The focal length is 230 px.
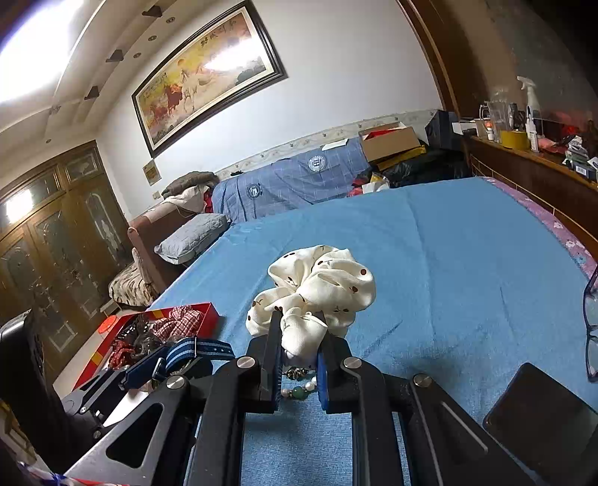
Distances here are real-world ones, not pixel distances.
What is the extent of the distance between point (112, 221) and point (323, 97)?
142.24 inches

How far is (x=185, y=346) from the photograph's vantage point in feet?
0.530

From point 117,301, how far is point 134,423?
3.483 metres

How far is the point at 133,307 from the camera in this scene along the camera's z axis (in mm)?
2445

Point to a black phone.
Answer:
(542, 418)

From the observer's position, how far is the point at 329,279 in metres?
0.118

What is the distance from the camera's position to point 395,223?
1.402ft

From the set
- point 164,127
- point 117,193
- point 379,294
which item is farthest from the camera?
point 117,193

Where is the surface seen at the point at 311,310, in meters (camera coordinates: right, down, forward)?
(0.008, 0.026, 0.110)

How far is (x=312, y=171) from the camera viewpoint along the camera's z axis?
1.608 metres

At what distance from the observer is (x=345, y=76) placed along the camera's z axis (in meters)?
1.346

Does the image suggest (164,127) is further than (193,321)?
Yes

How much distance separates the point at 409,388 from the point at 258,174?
1.977 m

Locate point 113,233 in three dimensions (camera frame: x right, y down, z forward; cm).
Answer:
(-299.4, -40.5, 291.0)

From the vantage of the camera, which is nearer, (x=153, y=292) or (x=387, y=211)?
(x=387, y=211)

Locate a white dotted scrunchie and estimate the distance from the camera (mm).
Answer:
(317,284), 114 mm

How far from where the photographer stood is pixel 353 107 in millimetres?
1489

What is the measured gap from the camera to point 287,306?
10.9 centimetres

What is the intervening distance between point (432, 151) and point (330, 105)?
935 mm
